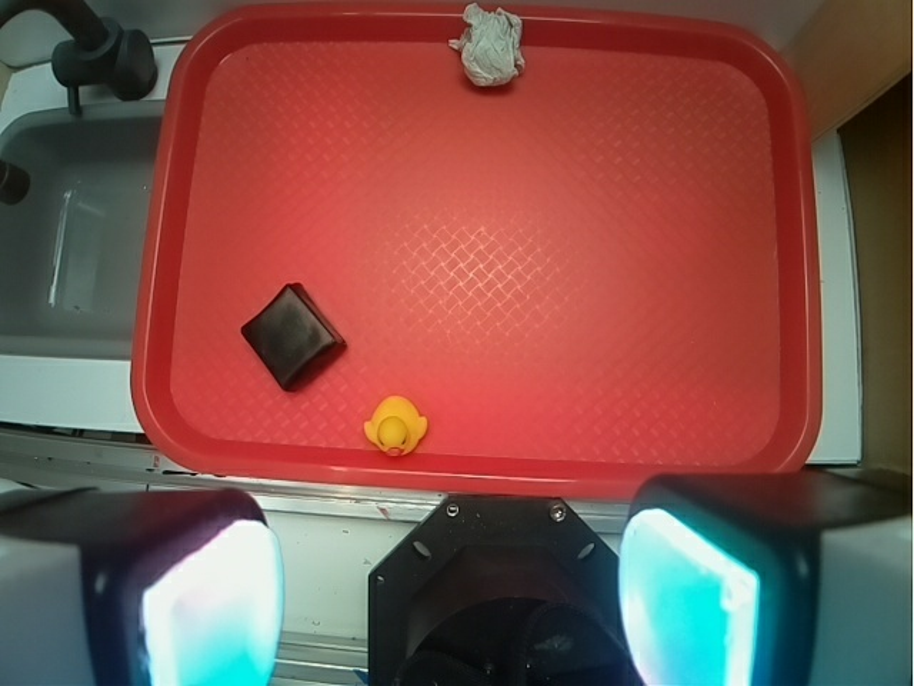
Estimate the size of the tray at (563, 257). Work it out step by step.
Actual size: about 38.8 cm
Edges: (149, 233), (816, 265)
Size in pixels = sqrt((816 - 149)^2 + (265 - 233)^2) = 668 px
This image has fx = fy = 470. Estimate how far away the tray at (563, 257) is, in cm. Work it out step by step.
Depth = focal length * actual size / size in pixels = 470 * 38.8 / 668 = 27.3 cm
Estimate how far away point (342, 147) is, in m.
0.280
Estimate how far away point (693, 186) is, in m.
0.274
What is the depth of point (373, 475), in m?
0.250
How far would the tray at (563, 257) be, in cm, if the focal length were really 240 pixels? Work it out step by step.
Depth = focal length * actual size / size in pixels = 240 * 38.8 / 668 = 13.9 cm
